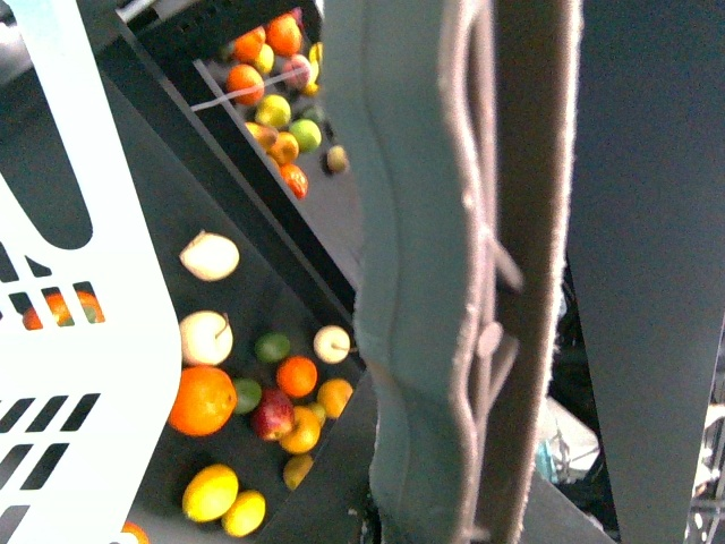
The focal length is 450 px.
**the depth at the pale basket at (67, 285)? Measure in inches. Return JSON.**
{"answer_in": 9.7}

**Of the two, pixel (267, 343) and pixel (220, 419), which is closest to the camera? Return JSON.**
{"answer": "pixel (220, 419)"}

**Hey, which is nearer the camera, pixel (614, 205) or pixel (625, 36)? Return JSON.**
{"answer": "pixel (625, 36)"}

